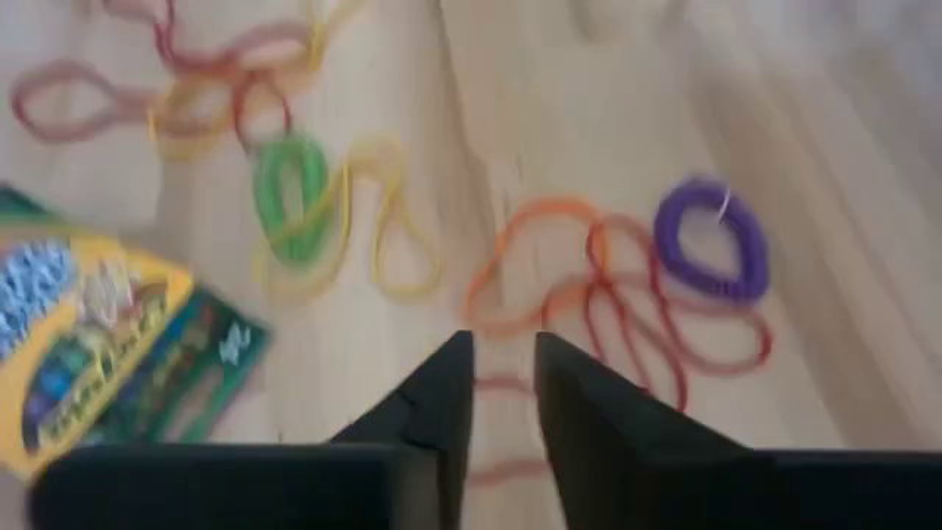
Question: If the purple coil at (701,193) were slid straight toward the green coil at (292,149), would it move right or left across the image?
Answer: left

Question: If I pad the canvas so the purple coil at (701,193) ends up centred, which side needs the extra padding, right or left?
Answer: right

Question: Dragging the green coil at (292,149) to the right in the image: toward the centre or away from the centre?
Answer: toward the centre

